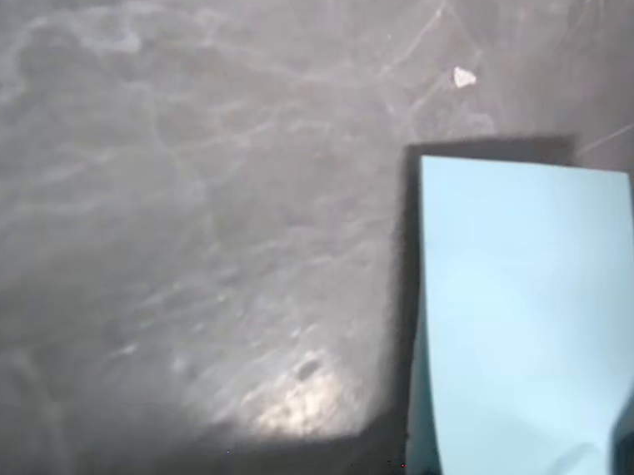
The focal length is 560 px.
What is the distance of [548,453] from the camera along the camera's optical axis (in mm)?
102

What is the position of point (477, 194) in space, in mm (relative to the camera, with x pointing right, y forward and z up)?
(30, 100, 8)

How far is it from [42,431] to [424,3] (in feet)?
0.271

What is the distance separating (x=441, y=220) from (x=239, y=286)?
37mm

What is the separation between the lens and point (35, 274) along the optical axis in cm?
7.3

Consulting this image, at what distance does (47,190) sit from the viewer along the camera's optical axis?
0.073 metres

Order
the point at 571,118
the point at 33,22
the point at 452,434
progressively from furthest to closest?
1. the point at 571,118
2. the point at 452,434
3. the point at 33,22

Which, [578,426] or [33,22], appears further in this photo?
[578,426]

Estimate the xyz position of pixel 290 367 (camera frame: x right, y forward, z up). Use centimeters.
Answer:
(-0.3, 8.8, -1.8)

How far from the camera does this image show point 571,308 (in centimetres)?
10.6

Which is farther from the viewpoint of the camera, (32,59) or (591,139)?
(591,139)

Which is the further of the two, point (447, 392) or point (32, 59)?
point (447, 392)

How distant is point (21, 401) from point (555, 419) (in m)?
0.085

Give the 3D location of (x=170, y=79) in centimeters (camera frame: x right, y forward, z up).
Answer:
(-1.9, 7.8, 2.0)

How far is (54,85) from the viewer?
72mm

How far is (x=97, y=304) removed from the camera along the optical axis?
0.076 meters

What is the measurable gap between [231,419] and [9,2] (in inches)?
2.22

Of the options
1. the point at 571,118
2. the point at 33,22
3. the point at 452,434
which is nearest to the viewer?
the point at 33,22

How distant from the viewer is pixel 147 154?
7.7 centimetres

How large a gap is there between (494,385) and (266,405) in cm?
4.1

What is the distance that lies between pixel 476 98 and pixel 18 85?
7.4 centimetres

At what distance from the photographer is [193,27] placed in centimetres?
7.9

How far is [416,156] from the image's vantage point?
0.321 ft
